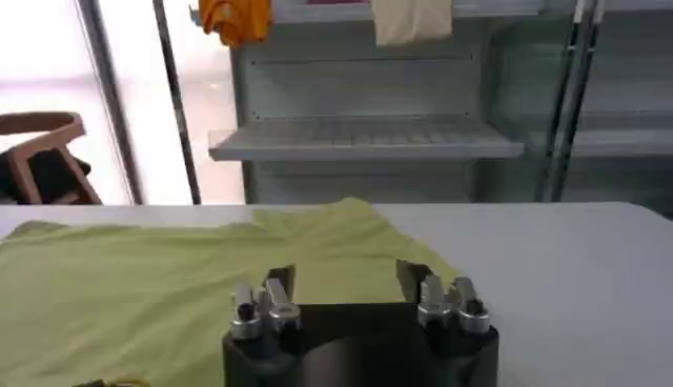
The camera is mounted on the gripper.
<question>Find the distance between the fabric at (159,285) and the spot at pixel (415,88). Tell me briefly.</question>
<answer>I'd say 1.17m.</answer>
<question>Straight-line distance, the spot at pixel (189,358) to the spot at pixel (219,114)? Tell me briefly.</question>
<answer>approx 1.50m</answer>
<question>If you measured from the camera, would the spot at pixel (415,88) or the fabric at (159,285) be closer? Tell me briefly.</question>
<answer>Going with the fabric at (159,285).</answer>
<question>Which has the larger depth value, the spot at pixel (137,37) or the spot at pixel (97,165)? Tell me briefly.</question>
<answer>The spot at pixel (97,165) is the more distant one.</answer>
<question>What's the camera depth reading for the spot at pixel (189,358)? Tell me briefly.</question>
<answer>About 0.25m from the camera.</answer>
